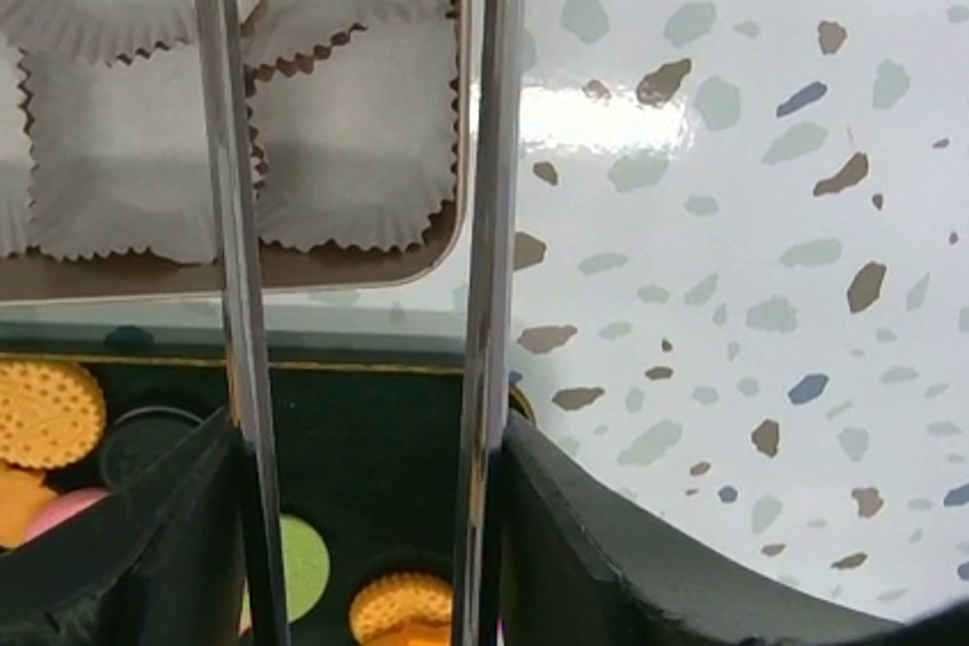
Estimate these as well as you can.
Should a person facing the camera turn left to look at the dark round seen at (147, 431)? no
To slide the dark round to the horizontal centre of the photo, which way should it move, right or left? right
